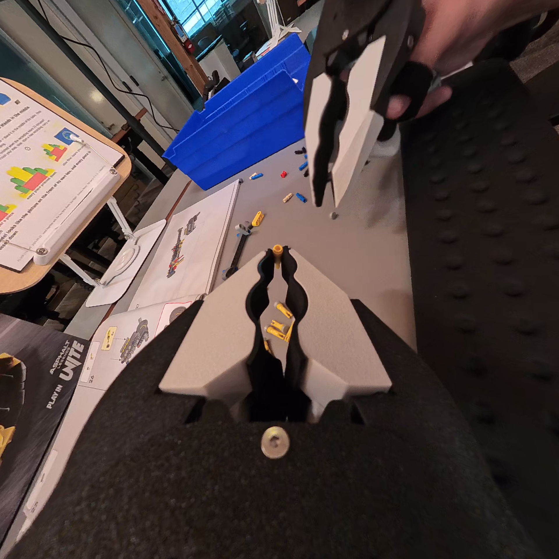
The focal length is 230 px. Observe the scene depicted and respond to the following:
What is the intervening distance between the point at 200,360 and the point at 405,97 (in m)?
0.207

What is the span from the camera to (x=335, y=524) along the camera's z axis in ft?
0.130

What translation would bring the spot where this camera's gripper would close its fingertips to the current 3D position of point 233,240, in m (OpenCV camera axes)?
(-0.070, -0.045, 0.202)

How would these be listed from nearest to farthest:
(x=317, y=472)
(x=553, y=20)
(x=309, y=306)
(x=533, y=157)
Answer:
(x=317, y=472)
(x=309, y=306)
(x=533, y=157)
(x=553, y=20)

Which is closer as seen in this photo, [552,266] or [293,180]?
[552,266]

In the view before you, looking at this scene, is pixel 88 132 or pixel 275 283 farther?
pixel 88 132

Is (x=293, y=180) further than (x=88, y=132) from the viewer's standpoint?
No

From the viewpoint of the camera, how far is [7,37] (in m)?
2.808

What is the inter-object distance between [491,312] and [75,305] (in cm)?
309.6

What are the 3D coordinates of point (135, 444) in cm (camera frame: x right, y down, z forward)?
(-3.2, 3.7, 5.2)

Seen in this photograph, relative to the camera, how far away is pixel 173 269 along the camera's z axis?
389 millimetres

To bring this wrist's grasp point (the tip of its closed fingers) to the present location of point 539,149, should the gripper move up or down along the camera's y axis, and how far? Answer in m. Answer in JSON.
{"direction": "up", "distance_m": 0.077}

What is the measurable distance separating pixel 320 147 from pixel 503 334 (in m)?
0.175

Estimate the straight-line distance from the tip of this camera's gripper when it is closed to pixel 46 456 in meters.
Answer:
0.412

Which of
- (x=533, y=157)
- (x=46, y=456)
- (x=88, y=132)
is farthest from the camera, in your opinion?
(x=88, y=132)

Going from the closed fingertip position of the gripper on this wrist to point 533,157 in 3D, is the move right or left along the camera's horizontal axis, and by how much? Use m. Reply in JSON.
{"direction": "right", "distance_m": 0.177}

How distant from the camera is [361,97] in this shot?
158 mm

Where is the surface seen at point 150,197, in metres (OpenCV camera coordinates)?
(-1.985, -1.261, 3.622)

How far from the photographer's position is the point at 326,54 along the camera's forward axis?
0.182 meters

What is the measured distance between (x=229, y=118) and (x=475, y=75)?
0.330 meters

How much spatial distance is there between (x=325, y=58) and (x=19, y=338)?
0.485 m

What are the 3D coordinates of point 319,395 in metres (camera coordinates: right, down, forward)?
(0.012, 0.035, 0.070)

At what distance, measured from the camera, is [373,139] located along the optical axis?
0.541 ft

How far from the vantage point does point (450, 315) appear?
0.453ft

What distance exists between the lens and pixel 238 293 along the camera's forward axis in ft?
0.327

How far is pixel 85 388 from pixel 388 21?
0.480 metres

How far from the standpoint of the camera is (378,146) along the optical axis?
18.1 centimetres
